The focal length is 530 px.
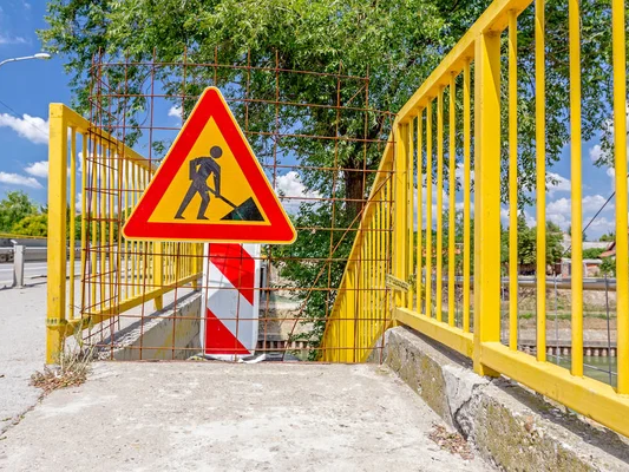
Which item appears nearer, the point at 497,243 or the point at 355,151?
the point at 497,243

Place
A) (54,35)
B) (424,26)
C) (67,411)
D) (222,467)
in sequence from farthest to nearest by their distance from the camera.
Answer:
(54,35)
(424,26)
(67,411)
(222,467)

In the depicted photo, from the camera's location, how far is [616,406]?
1383 millimetres

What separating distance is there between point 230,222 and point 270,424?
4.48 ft

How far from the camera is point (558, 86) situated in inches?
353

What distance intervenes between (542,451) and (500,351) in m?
0.50

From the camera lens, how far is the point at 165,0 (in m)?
9.16

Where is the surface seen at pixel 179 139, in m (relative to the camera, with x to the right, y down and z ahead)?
(-0.85, -0.61, 3.34)

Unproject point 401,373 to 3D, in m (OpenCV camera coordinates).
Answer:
(0.54, 0.86, 3.30)

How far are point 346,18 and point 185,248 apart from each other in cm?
416

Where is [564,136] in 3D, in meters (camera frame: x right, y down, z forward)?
(4.29, -1.71, 9.14)

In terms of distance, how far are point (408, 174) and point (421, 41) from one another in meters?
5.78

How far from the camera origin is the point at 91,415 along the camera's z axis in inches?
99.4

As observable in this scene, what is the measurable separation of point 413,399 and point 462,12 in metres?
7.94

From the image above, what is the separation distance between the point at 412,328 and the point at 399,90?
5.18 m

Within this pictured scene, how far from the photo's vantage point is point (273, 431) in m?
2.39

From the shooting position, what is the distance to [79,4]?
12.5m

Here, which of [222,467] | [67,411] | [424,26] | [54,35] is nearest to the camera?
[222,467]

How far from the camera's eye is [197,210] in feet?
11.0

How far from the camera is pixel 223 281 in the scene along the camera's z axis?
4988mm

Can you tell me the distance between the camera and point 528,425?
176cm

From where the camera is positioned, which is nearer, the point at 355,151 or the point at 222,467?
the point at 222,467
